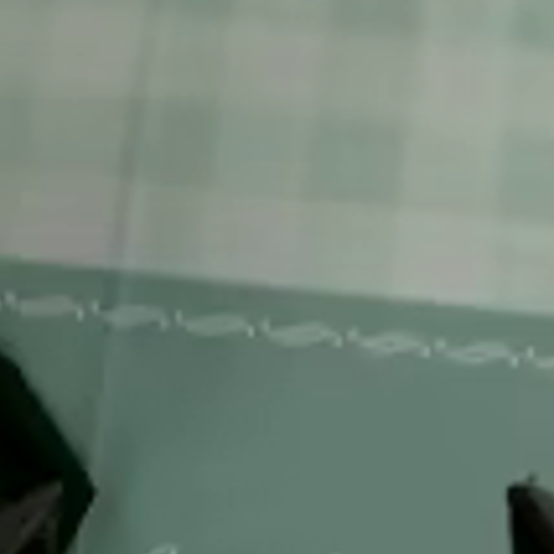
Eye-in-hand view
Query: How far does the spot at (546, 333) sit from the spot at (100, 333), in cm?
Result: 18.4
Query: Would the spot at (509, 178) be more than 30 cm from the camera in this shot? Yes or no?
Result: Yes
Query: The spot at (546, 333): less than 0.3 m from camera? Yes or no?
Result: No
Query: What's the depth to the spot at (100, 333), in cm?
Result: 49.7
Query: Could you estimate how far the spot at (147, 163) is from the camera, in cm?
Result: 51.4
